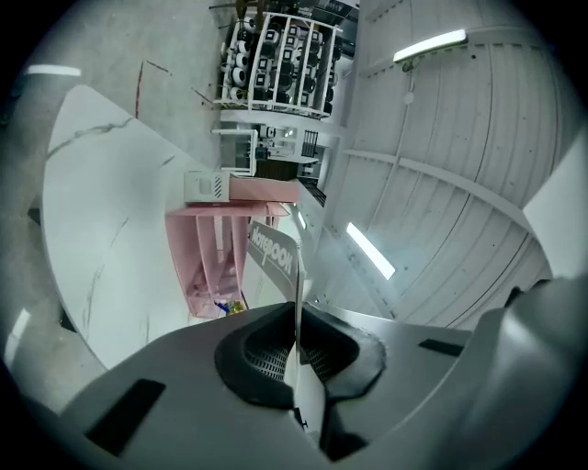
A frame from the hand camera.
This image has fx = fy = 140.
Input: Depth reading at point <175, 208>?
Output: 0.9 feet
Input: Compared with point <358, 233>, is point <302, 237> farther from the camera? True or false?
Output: true
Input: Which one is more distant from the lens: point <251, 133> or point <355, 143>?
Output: point <355, 143>
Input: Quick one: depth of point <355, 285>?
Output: 9.1 feet
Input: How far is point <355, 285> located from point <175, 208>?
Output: 10.5 feet
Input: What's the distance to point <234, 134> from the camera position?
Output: 7.5 feet
